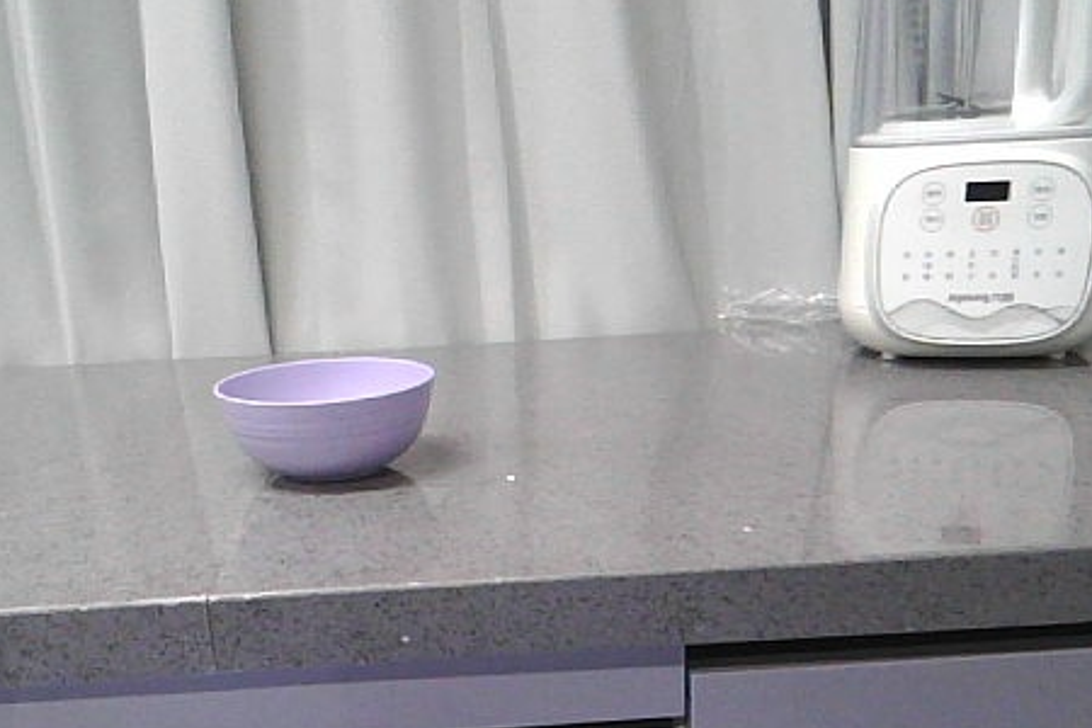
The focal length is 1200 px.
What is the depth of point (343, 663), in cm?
56.9
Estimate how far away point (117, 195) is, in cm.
112.0
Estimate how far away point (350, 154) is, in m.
1.126
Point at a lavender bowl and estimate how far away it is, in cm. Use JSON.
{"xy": [314, 416], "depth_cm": 67.6}
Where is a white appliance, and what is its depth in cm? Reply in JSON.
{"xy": [993, 93], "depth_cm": 94.0}
